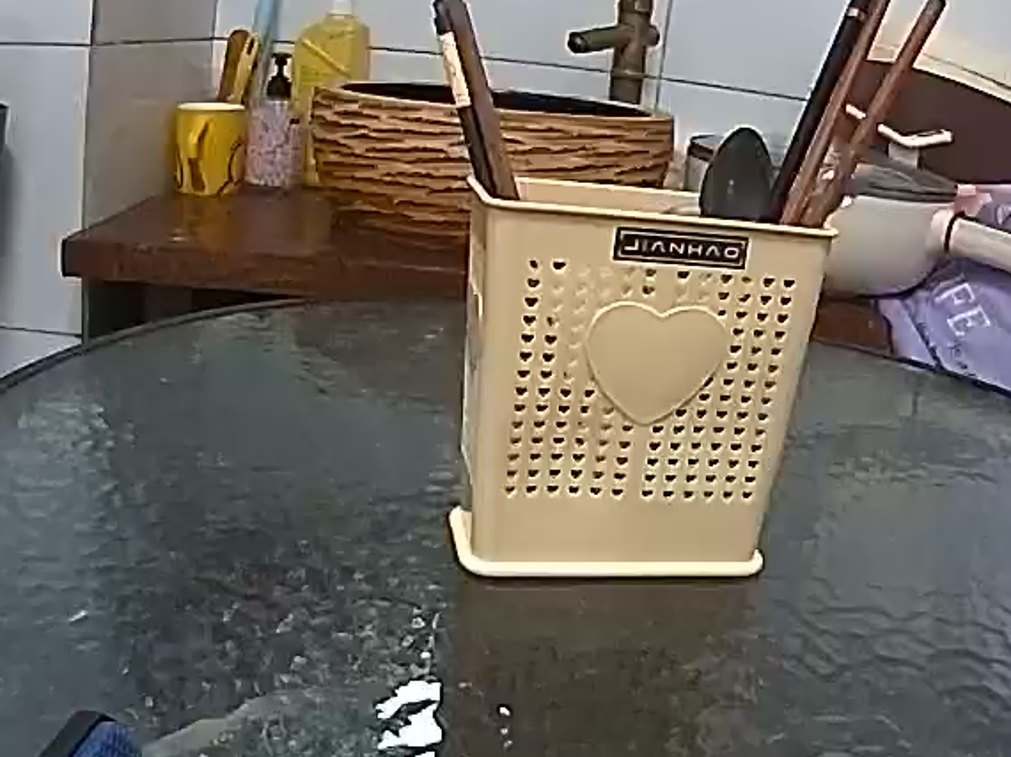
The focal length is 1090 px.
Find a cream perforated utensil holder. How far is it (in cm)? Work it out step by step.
Location: (639, 339)
Opposite edges: (465, 374), (795, 395)
Size in the image = √((795 − 465)² + (395 − 374)²) = 331 px
Physical size ≈ 13.6 cm
Distance = focal length × physical size / size in the image = 1090 × 13.6 / 331 = 44.8 cm
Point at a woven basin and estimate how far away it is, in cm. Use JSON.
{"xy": [392, 155], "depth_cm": 99.7}
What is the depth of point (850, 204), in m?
0.98
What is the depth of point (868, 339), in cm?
99.9
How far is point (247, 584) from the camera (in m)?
0.42
